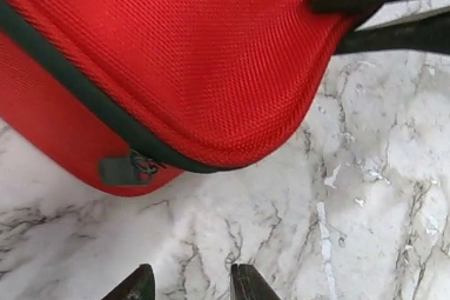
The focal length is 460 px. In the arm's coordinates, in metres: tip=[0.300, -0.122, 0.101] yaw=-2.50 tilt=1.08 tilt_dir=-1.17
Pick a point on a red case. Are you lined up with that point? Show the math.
Red case: at (147, 55)
Where the gripper would land if lowered vertically: (128, 281)
Offset right in the image ≈ -0.021 m, ignoring height (the point only appears right of the landing spot because of the viewpoint)
Offset up in the image ≈ 0.064 m
Image right, in the arm's axes = (cos(yaw), sin(yaw)) = (cos(-2.50), sin(-2.50)) = (-0.801, -0.598)
Image up, in the arm's axes = (-sin(yaw), cos(yaw)) = (0.598, -0.801)
Move = offset right × image right + offset up × image up = -0.021 × (-0.801, -0.598) + 0.064 × (0.598, -0.801) = (0.055, -0.039) m
Goal = tip + move = (0.300, -0.122) + (0.055, -0.039) = (0.355, -0.161) m
Distance to move = √(0.055² + (-0.039)²) = 0.067 m
Lined up (within 0.02 m)? 0.067 ≥ 0.02, so no
